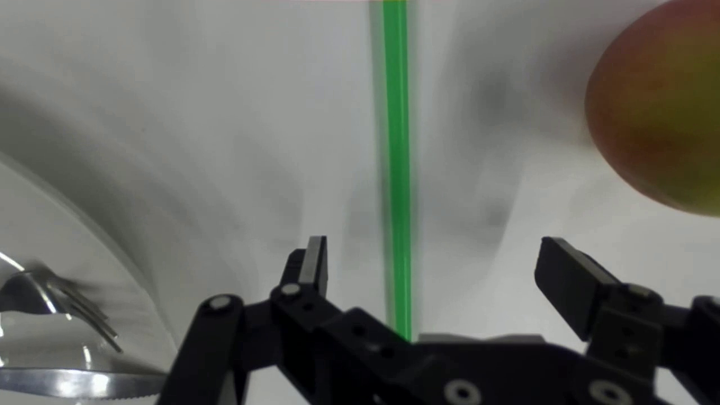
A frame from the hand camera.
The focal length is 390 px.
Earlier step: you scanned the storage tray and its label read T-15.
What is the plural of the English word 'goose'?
Geese

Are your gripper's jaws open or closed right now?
Open

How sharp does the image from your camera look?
Slightly soft and blurry

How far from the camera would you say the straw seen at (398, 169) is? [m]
approx. 0.158 meters

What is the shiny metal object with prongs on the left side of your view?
It looks like a metal fork.

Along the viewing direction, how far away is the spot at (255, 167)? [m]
approx. 0.156 meters

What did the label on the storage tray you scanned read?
T-15

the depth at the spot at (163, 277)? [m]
approx. 0.176 meters

